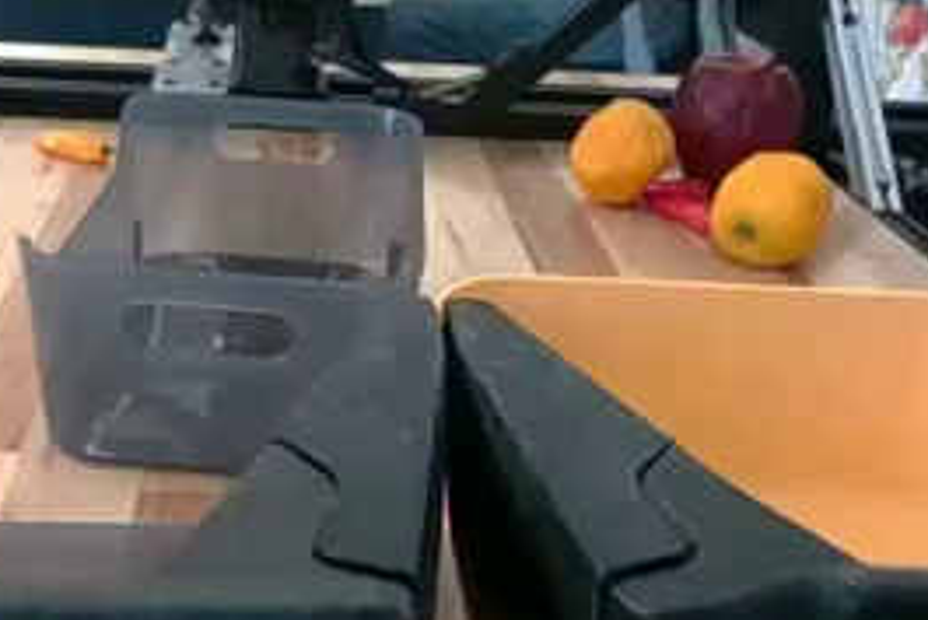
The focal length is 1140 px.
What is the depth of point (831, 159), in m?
0.764
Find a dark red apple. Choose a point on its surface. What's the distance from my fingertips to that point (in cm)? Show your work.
Where the fingertips would meet: pixel (451, 359), depth ≈ 11.0 cm
Dark red apple: pixel (740, 99), depth ≈ 66.8 cm
Forward = object depth − fingertip depth = 66.8 − 11.0 = 55.8 cm
Right of the fingertips ≈ 22.2 cm
Down from the fingertips ≈ -5.5 cm
Straight-line distance = √(forward² + right² + down²) = √(55.8² + 22.2² + (-5.5)²) = 60.3 cm
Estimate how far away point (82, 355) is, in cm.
38.6
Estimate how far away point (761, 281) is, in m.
0.586
